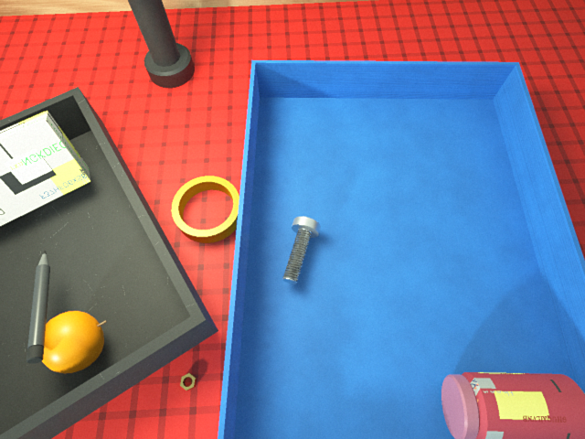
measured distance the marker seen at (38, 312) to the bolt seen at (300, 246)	30.2 cm
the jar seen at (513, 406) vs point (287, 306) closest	The jar seen at (513, 406)
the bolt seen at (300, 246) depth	48.2 cm
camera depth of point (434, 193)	54.7 cm
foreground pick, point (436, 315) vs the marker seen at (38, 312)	The marker seen at (38, 312)
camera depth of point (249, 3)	72.9 cm
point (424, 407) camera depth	42.8 cm
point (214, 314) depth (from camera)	47.8 cm
